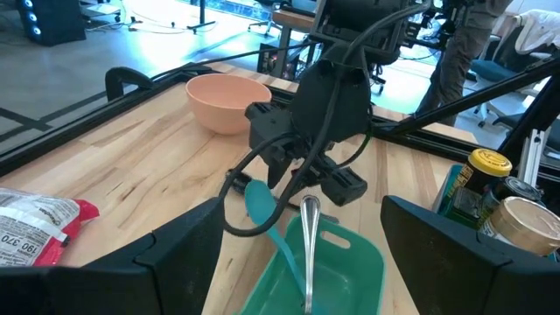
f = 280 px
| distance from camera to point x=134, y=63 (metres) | 2.94 |
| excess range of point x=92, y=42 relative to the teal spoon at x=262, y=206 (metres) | 2.90 |
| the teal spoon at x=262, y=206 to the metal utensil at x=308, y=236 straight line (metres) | 0.06 |
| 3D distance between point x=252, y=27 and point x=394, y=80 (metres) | 2.47 |
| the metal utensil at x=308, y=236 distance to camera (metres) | 0.29 |
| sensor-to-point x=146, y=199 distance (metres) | 0.36 |
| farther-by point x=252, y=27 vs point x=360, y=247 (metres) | 4.34 |
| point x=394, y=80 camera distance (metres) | 3.58 |
